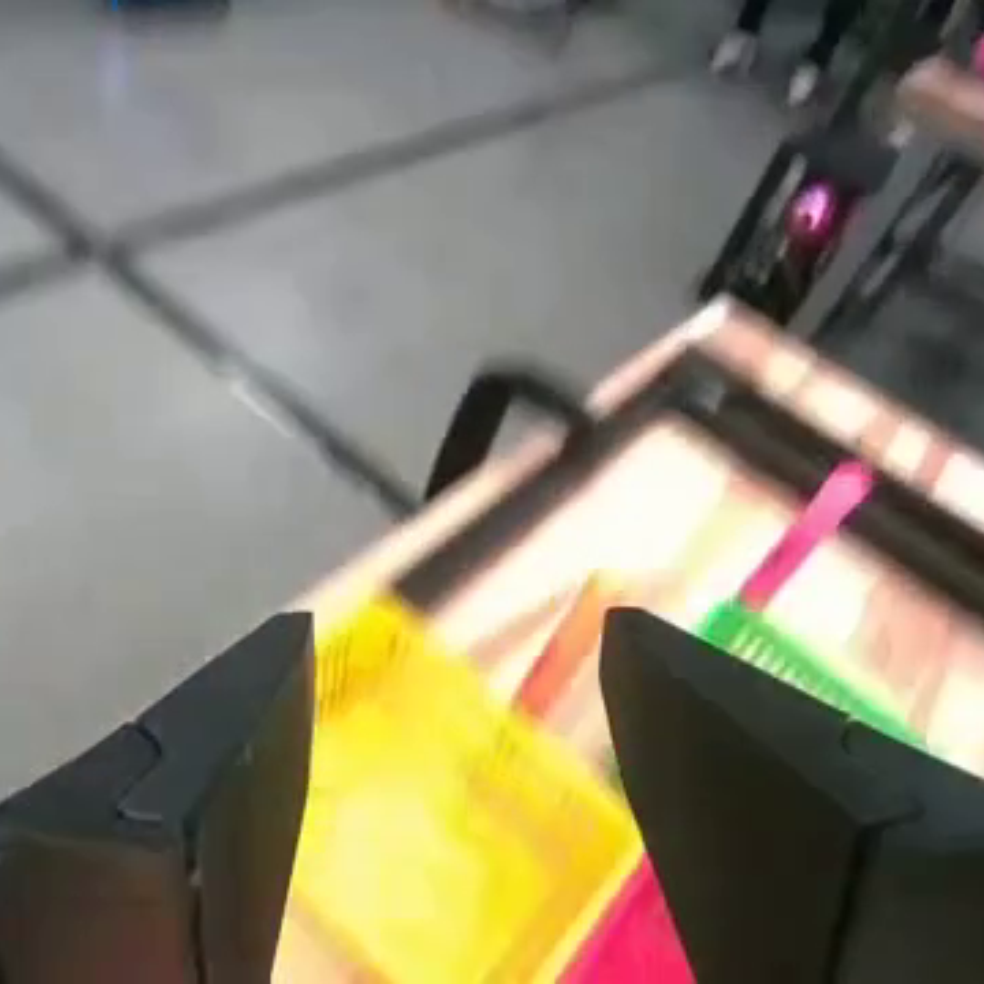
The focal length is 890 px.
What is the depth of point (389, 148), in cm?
276.0
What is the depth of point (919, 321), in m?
2.432
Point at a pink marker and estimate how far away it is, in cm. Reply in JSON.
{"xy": [845, 490], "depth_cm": 44.1}
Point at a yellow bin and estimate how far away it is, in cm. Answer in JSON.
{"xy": [468, 856], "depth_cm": 38.1}
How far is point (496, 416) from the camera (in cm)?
59.3
